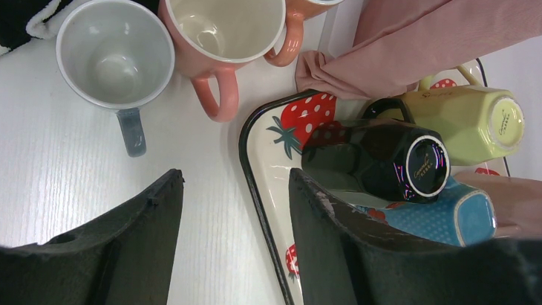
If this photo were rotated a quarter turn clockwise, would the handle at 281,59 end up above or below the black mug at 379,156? above
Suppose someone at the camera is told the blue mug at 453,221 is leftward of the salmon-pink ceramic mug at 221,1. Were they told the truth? no
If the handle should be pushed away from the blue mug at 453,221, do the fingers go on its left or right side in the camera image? right
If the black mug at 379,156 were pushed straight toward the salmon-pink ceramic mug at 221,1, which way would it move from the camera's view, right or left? left
